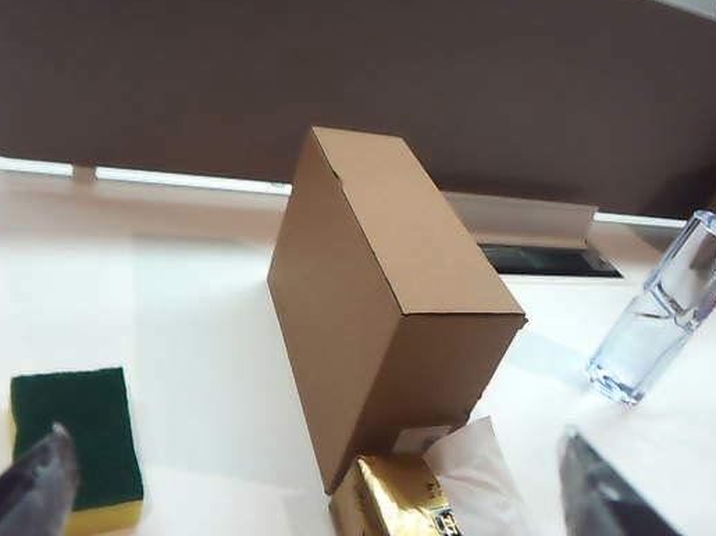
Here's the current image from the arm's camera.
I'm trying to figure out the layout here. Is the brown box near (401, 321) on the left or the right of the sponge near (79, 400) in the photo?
Right
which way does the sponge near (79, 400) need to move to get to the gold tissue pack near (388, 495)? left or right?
Right
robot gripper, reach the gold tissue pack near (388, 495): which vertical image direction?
Down
